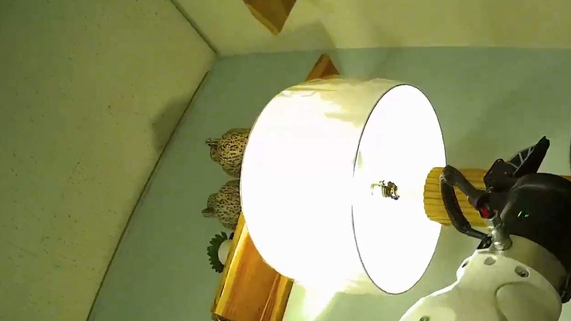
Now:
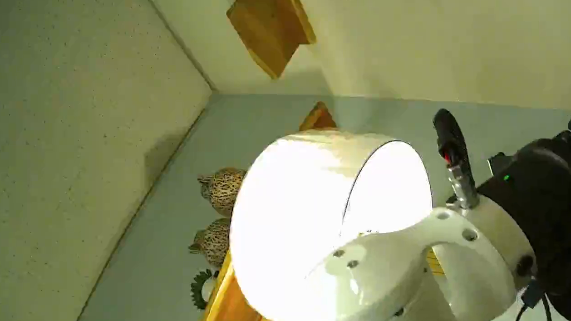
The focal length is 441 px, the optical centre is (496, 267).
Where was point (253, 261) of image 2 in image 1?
[267, 221]
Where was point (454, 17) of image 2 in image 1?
out of view
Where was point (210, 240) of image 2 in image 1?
[223, 203]
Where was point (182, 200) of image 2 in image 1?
[191, 165]
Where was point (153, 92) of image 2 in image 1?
[154, 59]
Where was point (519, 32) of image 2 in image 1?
out of view
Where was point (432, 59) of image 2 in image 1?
[437, 0]
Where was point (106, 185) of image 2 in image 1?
[115, 156]
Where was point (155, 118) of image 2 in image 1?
[158, 84]
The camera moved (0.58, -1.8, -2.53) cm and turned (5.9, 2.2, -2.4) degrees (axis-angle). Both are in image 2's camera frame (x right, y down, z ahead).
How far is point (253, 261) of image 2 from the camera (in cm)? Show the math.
Match in image 1: (267, 221)
Lens distortion: too large to triangulate
Depth ≈ 82.7 cm
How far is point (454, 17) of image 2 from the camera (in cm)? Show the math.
Match in image 1: out of view, so can't triangulate
Depth ≈ 135.8 cm
